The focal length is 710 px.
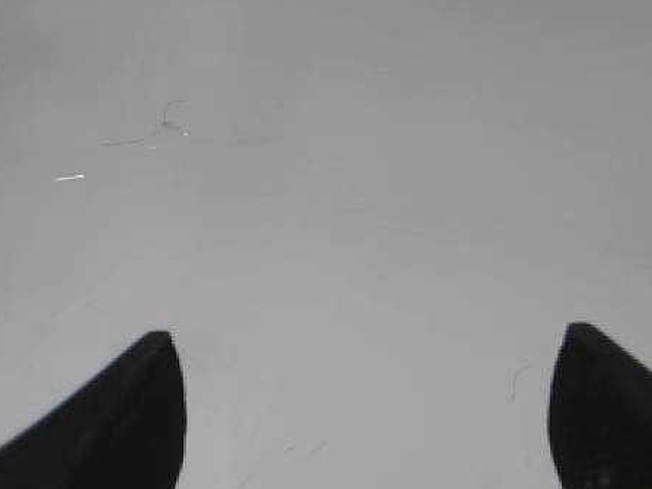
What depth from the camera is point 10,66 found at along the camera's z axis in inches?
19.40

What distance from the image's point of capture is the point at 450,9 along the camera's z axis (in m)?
0.521

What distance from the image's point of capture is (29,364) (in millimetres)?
358

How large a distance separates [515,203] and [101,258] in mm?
233

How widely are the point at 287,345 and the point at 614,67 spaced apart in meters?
0.301

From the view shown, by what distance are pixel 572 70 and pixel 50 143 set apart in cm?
34.0

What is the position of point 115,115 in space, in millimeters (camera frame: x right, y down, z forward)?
(-131, -81, 461)

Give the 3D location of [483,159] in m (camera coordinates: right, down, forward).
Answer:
(0.097, -0.052, 0.430)

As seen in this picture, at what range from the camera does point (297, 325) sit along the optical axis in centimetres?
36.6

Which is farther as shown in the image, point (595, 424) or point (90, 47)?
point (90, 47)

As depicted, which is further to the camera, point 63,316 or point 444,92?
point 444,92

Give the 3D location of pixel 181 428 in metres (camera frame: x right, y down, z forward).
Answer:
(-0.024, 0.031, 0.121)

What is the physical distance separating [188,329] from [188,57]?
0.214 metres

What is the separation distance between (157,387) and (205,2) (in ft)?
1.549

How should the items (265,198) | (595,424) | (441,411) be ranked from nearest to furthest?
(595,424), (441,411), (265,198)

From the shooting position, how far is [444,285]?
1.236ft

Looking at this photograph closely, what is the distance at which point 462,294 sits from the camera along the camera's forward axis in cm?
37.3

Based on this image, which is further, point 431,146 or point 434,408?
point 431,146

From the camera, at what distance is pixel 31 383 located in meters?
0.352

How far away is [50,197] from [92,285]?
0.071 metres

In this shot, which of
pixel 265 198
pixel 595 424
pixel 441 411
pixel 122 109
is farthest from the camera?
pixel 122 109

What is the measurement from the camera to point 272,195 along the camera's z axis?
41.8 centimetres

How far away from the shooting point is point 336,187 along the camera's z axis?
42.1cm
